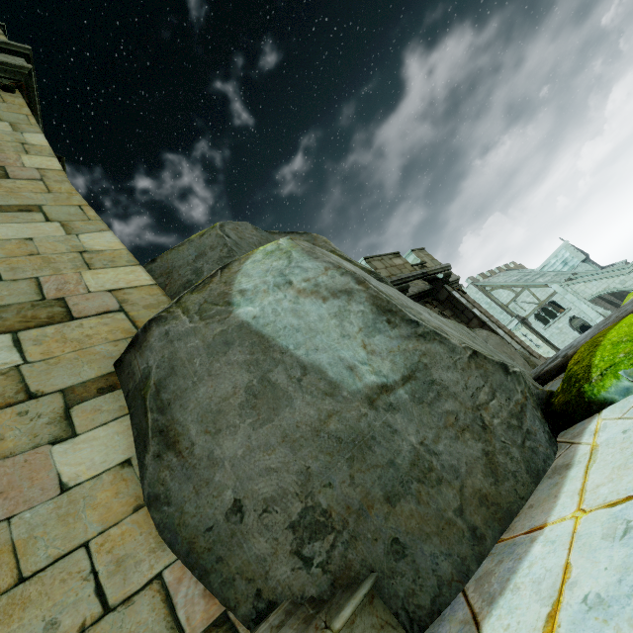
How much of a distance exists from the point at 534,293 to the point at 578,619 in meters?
41.6

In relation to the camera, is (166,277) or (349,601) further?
(166,277)

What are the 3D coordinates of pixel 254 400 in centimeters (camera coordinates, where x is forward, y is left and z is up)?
(197, 39, -52)

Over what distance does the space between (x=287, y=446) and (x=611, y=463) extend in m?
1.65

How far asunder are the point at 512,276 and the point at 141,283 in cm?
4811

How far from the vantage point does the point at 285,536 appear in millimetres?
1686

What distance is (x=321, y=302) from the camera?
2273 mm

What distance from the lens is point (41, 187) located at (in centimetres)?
379

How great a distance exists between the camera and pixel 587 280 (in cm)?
3162

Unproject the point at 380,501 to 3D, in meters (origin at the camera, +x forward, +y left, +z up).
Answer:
(1.74, -0.35, -1.02)

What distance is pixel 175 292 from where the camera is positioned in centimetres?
382

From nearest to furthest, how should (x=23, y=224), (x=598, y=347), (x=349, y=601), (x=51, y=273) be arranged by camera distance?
(x=349, y=601)
(x=598, y=347)
(x=51, y=273)
(x=23, y=224)

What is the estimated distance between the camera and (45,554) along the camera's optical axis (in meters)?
1.51

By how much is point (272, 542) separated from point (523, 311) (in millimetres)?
42219

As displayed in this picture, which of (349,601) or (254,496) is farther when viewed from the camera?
(254,496)

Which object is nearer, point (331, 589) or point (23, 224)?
point (331, 589)

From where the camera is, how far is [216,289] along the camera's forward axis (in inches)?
96.5

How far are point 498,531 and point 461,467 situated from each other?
0.35 meters

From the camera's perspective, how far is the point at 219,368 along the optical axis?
207 centimetres

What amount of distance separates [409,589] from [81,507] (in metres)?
1.76

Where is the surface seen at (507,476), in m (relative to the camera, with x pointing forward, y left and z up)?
(1.91, -1.16, -0.96)

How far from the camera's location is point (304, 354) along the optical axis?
6.87 ft

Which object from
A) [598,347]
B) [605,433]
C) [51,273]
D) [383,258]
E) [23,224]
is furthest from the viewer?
[383,258]
